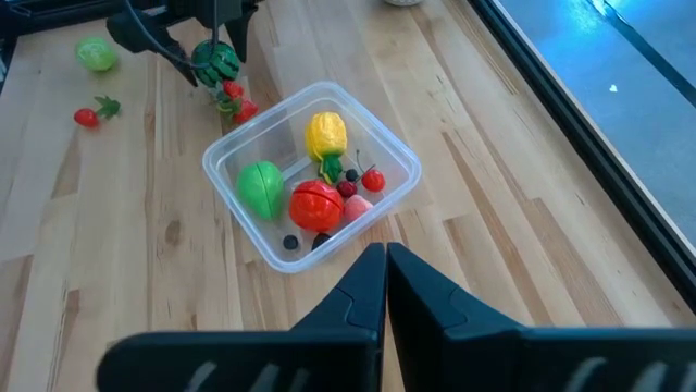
> Suppose a gap were cut just big enough for the tupperware to drop through. Could the red tomato seen at column 315, row 199 be dropped through it?
Yes.
> Trimming one side off the image so that the striped green melon is cut out, which side goes, the left or right?
Left.
> In a copy of this image mirrored left-to-right, is the tupperware to the left or right of the green ball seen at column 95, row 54?
Left.
> An arrow drawn on the photo from the green ball to the striped green melon points which way horizontally, left or right?
Right.
> If the screen darkens row by row starting at the top, which of the green round fruit seen at column 259, row 180 or the striped green melon goes dark first?
The striped green melon.
> Is the arm less likely to bump nearby things while moving the red tomato seen at column 315, row 199 than while moving the tupperware?
Yes.
